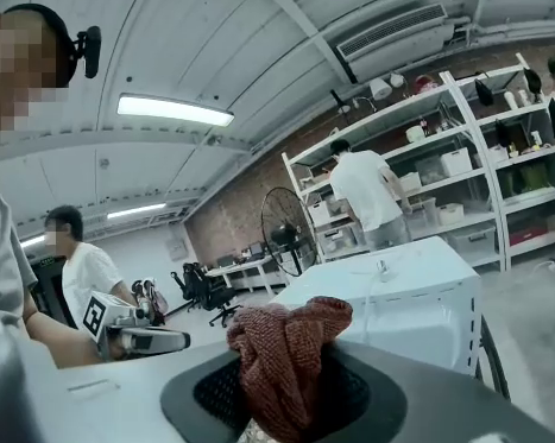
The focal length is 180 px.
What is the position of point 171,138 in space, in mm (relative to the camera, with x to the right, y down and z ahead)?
(-1376, -1110, 2114)

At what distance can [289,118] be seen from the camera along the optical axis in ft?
9.19

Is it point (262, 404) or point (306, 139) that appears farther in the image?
point (306, 139)

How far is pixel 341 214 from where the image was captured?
189.7 centimetres

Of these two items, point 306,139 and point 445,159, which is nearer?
point 445,159

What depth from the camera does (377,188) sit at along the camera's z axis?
116.3 cm

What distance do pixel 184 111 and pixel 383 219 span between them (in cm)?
193.3

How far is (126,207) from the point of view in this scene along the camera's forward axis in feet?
9.86

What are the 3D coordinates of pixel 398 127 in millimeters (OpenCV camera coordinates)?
(1425, -1183, 1799)

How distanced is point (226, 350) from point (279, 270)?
3158 mm

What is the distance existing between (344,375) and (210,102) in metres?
2.58

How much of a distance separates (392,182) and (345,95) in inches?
67.05

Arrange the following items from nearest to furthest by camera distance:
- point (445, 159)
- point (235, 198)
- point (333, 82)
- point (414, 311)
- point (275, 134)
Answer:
1. point (414, 311)
2. point (445, 159)
3. point (333, 82)
4. point (275, 134)
5. point (235, 198)

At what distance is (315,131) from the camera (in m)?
2.52

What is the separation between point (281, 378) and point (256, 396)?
16mm

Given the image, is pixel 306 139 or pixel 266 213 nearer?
pixel 306 139

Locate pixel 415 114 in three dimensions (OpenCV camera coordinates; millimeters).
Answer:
(1506, -1267, 1568)

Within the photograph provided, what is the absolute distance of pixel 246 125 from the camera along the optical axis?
8.780 feet

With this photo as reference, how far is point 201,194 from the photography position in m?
4.38

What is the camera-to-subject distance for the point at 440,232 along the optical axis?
1295 mm

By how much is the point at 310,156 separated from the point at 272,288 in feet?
8.15

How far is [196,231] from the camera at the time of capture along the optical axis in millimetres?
4890

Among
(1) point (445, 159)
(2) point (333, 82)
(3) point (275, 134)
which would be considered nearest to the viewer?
(1) point (445, 159)
